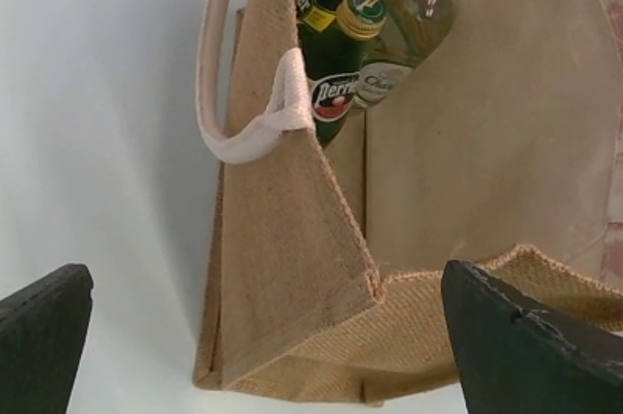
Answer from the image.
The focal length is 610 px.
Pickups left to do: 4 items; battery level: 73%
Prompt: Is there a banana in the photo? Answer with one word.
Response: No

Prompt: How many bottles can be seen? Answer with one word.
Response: Two

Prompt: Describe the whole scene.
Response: A tan woven bag with a pale rope-like handle lies open on a white surface, with glass bottles inside it. Two dark gripper fingers reach in from the lower corners of the view.

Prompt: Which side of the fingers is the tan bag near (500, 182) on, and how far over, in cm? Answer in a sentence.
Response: Centering the tool tip on the tan bag near (500, 182) calls for a sideways translation of 16.2 cm to the right.

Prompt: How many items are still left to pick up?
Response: There are 4 items left to pick up.

